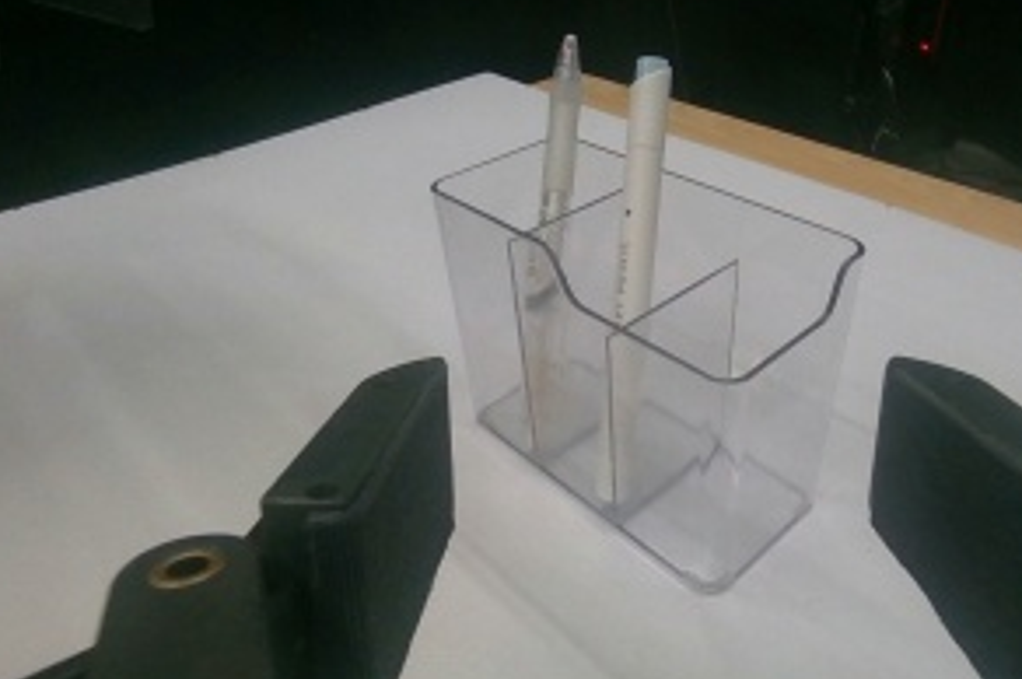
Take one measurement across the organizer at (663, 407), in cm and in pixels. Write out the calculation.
Actual size ≈ 13.1 cm
Edges: (457, 302), (828, 430)
Apparent size = √((828 - 457)² + (430 - 302)²) = 392 px
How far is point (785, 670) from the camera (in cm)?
21.8
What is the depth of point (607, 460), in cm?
24.4
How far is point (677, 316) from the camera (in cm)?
23.2
